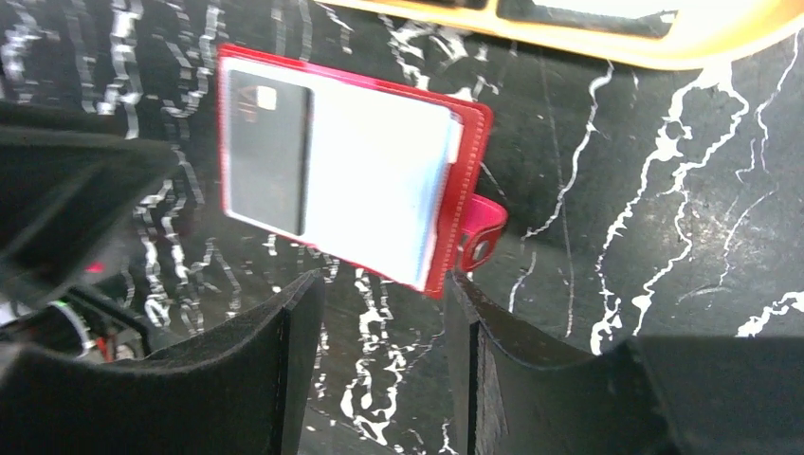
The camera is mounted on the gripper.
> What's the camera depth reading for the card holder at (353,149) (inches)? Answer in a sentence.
Its depth is about 8in.
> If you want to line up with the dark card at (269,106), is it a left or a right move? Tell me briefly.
From what I can see, left.
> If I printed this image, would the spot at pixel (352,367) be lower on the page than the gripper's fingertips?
Yes.
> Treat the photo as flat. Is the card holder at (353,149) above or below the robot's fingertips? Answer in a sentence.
In the photo, the card holder at (353,149) is above the robot's fingertips.
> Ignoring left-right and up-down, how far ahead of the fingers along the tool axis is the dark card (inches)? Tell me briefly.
Roughly 4in.
